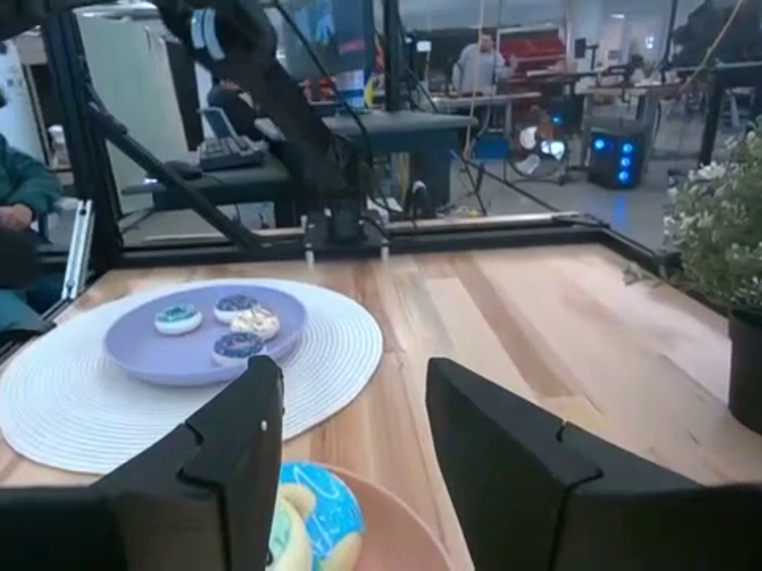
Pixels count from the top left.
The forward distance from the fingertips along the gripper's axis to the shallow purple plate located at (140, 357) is 0.333 m.
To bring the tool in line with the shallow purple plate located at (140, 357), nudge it left.
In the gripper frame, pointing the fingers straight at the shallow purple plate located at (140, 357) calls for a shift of 0.166 m to the left and 0.174 m down.
